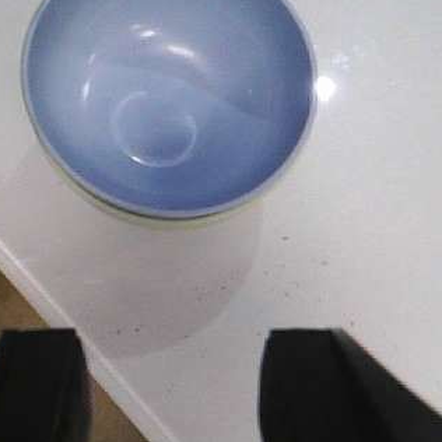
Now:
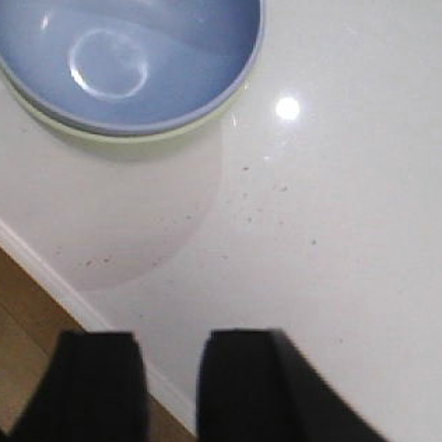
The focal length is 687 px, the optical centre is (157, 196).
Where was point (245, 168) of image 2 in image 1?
[285, 239]
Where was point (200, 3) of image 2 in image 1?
[250, 66]
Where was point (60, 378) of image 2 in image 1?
on the gripper
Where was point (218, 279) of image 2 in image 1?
[251, 356]
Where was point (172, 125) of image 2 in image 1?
[215, 212]
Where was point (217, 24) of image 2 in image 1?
[266, 91]
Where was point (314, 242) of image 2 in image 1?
[351, 324]
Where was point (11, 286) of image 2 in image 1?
hidden
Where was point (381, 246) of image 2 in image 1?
[420, 333]
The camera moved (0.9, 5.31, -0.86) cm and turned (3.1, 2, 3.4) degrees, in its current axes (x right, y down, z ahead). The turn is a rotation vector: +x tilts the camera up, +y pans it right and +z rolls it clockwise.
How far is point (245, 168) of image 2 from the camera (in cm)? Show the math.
Match in image 1: (285, 239)
Lens distortion: small
With the camera's turn undone = (285, 239) rotated by (-3.1, -2, -3.4) degrees = (264, 269)
Disparity in y = 269 - 168 = 101 px
Pixels from centre = 269 - 196 = 73 px
Depth = (focal length * move down - pixels from centre * move ahead) / disparity = (687 * 5.31 - 73 * (-0.86)) / 101 = (3647.97 - (-62.78)) / 101 = 3710.75 / 101 = 36.7 cm
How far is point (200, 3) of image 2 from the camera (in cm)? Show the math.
Match in image 1: (250, 66)
Lens distortion: small
With the camera's turn undone = (250, 66) rotated by (-3.1, -2, -3.4) degrees = (218, 100)
Disparity in y = 100 - 3 = 97 px
Pixels from centre = 100 - 196 = -96 px
Depth = (focal length * move down - pixels from centre * move ahead) / disparity = (687 * 5.31 - (-96) * (-0.86)) / 97 = (3647.97 - 82.56) / 97 = 3565.41 / 97 = 36.8 cm
